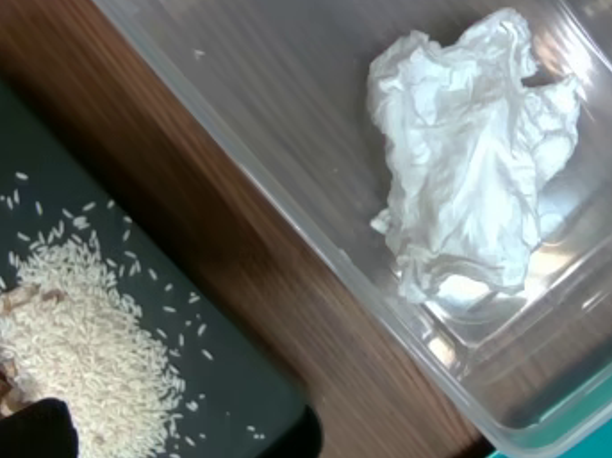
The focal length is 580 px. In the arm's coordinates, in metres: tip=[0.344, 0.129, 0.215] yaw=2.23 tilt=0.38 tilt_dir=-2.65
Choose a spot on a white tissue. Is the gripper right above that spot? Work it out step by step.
White tissue: pixel (479, 129)
Where the gripper would land: (326, 254)
Offset right in the picture: about 0.067 m
Offset up in the picture: about 0.065 m
Picture right, in the arm's axes = (cos(yaw), sin(yaw)) = (cos(2.23), sin(2.23)) = (-0.612, 0.790)
Picture up, in the arm's axes = (-sin(yaw), cos(yaw)) = (-0.790, -0.612)
Move = offset right * picture right + offset up * picture up = 0.067 * (-0.612, 0.790) + 0.065 * (-0.790, -0.612) = (-0.092, 0.013) m
Target = tip + move = (0.344, 0.129) + (-0.092, 0.013) = (0.252, 0.142) m
Length of the move = sqrt((-0.092)^2 + 0.013^2) = 0.093 m
Lined up (within 0.02 m)? 0.093 >= 0.02, so no
